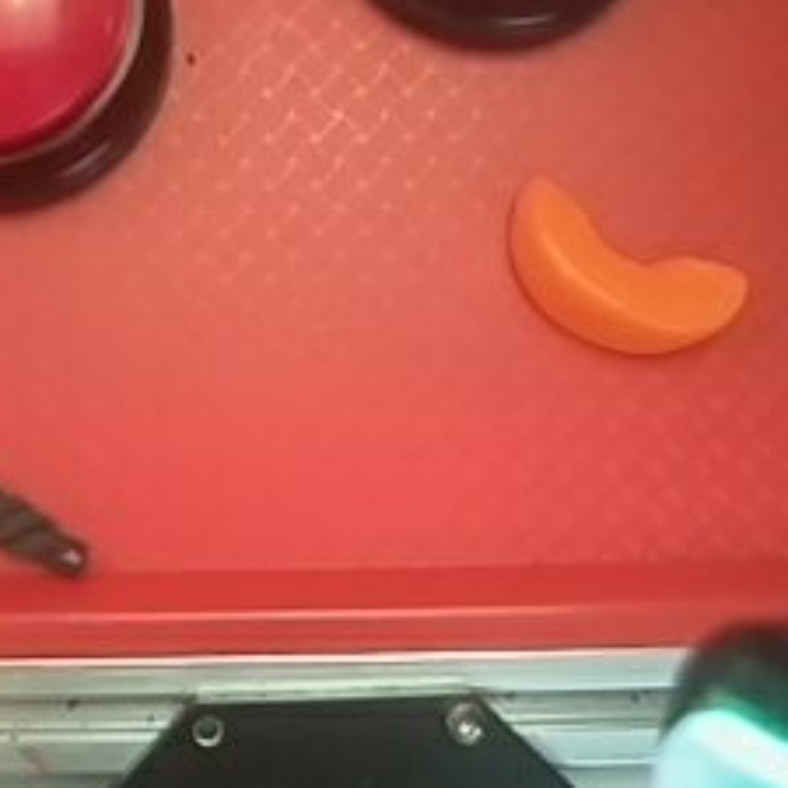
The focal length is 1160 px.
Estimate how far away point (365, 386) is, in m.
0.290
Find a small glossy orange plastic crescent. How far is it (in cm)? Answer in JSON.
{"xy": [618, 278], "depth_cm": 27.8}
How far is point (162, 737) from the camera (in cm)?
27.6
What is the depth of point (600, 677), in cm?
28.2
